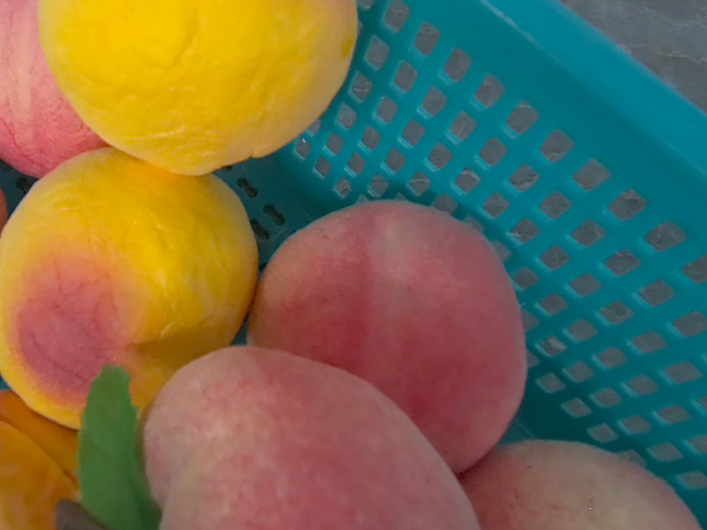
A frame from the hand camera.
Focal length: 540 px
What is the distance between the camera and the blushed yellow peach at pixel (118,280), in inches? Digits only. 4.8
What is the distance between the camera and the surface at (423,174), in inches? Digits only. 6.9
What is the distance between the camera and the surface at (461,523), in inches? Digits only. 3.5
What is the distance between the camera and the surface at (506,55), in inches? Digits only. 5.4
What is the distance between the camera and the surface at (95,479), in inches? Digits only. 3.6
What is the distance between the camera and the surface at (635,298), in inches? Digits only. 6.3
